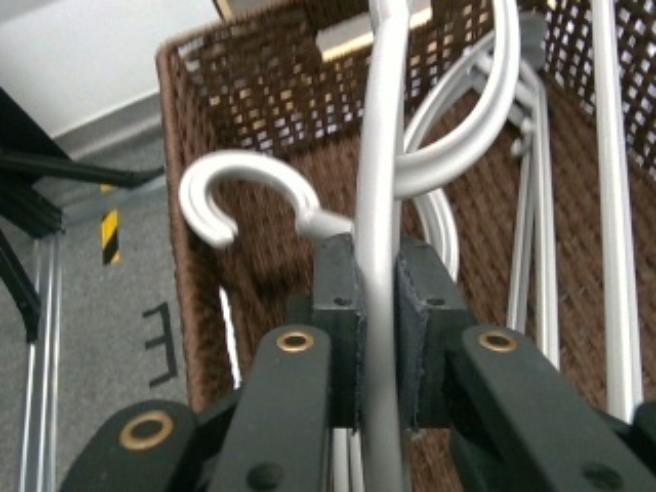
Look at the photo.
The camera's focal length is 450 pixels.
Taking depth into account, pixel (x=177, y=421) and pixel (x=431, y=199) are 23 centimetres apart.
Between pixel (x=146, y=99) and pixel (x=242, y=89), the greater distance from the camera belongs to pixel (x=146, y=99).
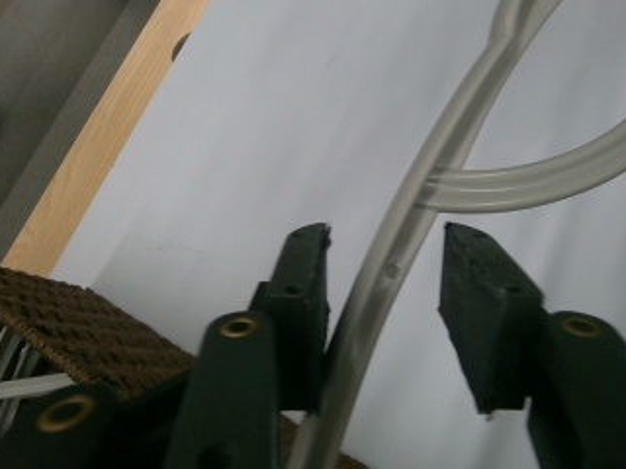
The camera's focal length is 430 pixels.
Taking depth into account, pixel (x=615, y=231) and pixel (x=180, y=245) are 30 centimetres apart.
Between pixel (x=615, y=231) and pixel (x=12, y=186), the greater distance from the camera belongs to pixel (x=12, y=186).
